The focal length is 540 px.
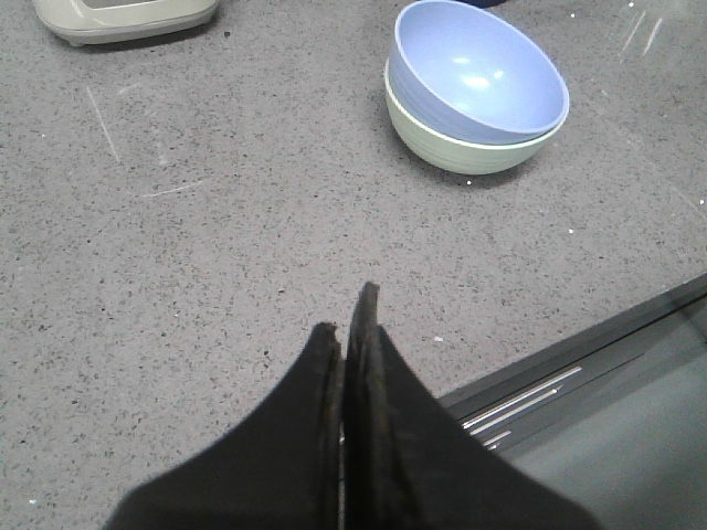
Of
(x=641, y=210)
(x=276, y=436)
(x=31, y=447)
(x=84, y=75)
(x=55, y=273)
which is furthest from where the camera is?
(x=84, y=75)

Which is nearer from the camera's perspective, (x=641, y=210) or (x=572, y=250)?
(x=572, y=250)

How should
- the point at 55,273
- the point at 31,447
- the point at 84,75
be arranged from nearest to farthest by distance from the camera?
1. the point at 31,447
2. the point at 55,273
3. the point at 84,75

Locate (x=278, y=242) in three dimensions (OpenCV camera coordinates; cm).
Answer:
(-5.1, 0.1, 36.3)

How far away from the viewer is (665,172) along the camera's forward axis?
436mm

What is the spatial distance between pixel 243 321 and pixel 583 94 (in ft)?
1.187

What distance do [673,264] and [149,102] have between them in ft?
1.337

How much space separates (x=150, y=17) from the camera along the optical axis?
1.447ft

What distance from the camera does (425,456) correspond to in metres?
0.070

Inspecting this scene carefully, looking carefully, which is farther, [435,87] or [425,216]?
[435,87]

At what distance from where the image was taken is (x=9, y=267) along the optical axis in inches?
13.16

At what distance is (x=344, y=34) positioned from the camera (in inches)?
19.90

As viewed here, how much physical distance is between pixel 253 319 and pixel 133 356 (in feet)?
0.228

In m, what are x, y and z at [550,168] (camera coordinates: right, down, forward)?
(0.154, -0.057, 0.428)

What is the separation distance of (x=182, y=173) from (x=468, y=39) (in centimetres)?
24.2

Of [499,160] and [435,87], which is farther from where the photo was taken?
[435,87]

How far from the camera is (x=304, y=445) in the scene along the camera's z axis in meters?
0.071

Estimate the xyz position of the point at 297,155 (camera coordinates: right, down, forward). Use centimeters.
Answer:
(-4.3, -6.5, 41.1)

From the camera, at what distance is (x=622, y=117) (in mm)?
472

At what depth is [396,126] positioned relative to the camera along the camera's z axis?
391 millimetres

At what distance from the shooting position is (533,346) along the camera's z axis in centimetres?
33.6

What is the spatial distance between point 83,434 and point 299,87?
0.992 ft

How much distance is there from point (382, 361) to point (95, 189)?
33.5 centimetres
